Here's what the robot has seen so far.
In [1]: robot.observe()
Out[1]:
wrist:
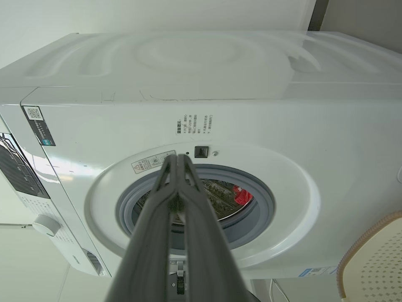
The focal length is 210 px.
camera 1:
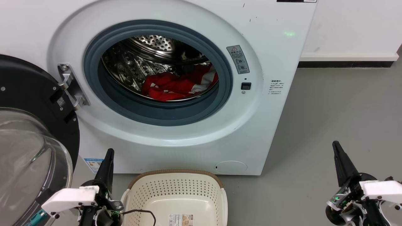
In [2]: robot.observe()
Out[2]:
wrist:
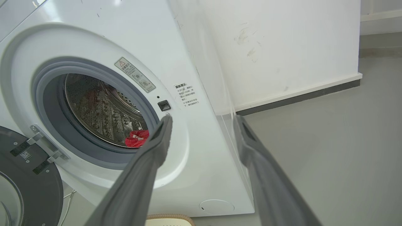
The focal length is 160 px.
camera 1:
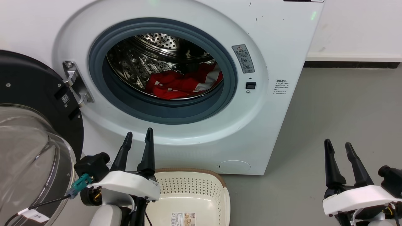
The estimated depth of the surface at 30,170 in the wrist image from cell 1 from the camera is 31 cm.
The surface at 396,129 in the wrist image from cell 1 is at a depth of 32 cm.
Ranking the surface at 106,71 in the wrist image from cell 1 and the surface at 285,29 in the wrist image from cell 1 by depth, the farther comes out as the surface at 285,29 in the wrist image from cell 1.
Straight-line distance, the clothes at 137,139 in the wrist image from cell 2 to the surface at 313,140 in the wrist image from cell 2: 73 cm.
